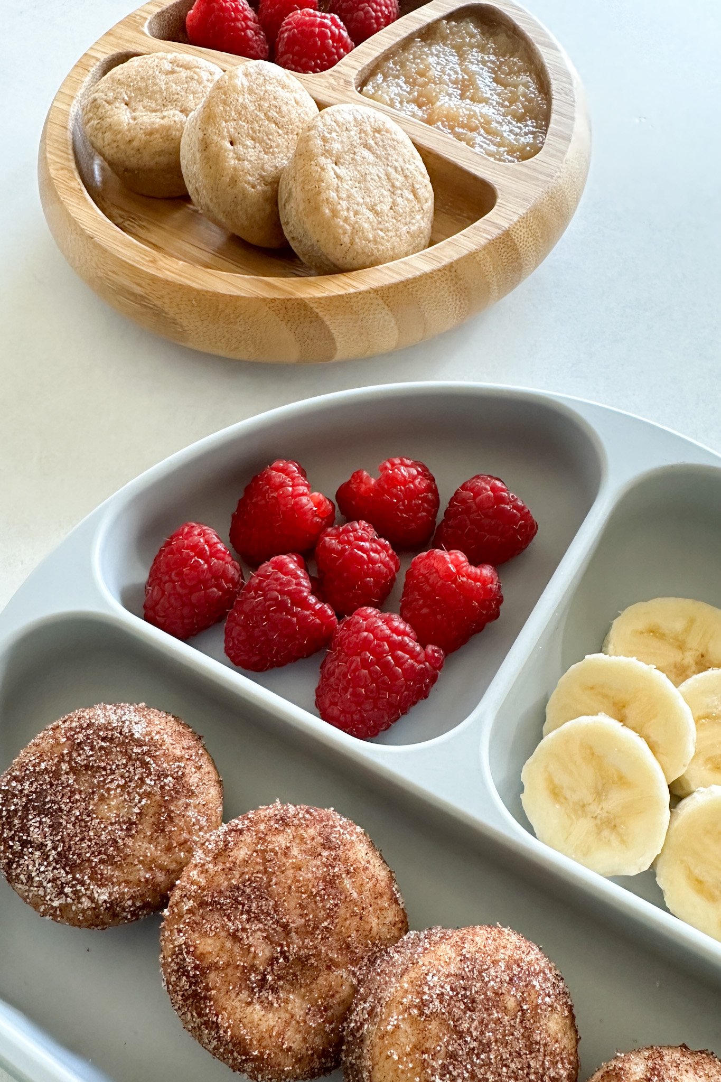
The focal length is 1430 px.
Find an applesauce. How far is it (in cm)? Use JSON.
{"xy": [469, 86], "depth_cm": 38.3}
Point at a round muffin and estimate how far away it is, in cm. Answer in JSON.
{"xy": [245, 149], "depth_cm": 33.7}
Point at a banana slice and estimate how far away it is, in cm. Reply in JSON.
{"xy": [598, 795], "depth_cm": 28.3}
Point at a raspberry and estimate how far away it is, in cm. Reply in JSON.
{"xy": [374, 673], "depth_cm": 28.5}
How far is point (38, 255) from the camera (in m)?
0.372
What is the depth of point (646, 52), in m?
0.435
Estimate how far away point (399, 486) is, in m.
0.307
